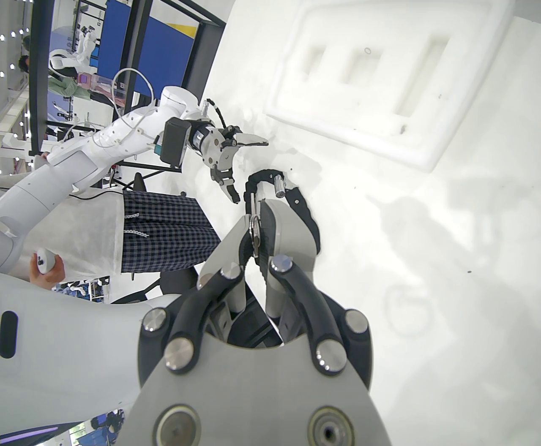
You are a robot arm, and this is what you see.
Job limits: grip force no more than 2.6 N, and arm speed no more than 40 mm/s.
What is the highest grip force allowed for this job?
The grip force may be no more than 2.6 N.
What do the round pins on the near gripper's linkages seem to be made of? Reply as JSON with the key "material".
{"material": "metal"}
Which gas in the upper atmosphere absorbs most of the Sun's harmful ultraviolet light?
Ozone
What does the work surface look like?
It is a smooth, white, slightly shiny surface.
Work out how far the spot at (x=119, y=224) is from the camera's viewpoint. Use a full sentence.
The range from the camera to the spot at (x=119, y=224) is 0.714 m.
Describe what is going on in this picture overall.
A gripper reaches over a white surface, holding or touching a small black and metallic item. Another white robot arm with its own gripper is close by, and a white tray with slots lies on the surface. A person in plaid shorts stands to the left, with more equipment in the background.
